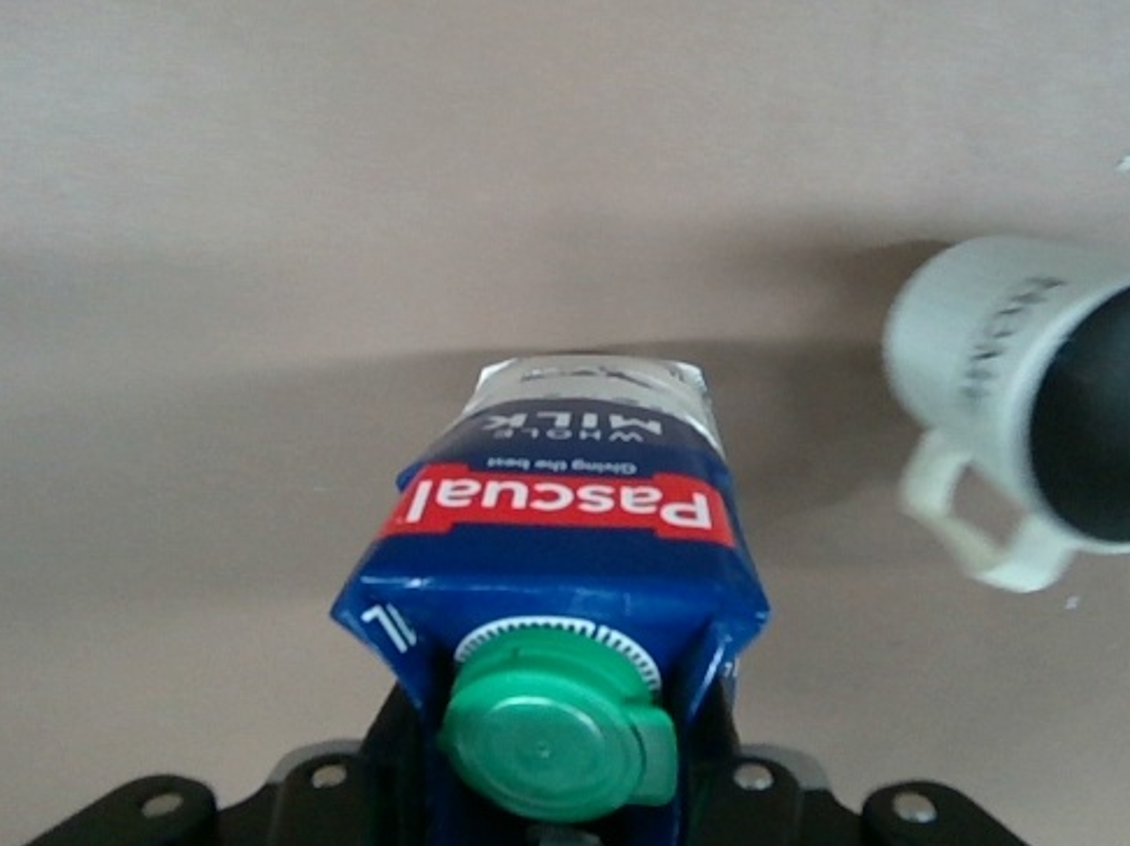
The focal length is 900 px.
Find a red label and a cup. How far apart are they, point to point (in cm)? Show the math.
Red label: pixel (675, 505), depth ≈ 15.1 cm
Cup: pixel (1026, 347), depth ≈ 24.1 cm
Difference across the image ≈ 10.5 cm
Depth difference = 24.1 − 15.1 = 9.0 cm
Distance = √(difference across the image² + depth difference²) = √(10.5² + 9.0²) = 13.8 cm
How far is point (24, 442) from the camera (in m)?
0.34
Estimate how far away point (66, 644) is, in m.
0.37
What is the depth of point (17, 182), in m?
0.32
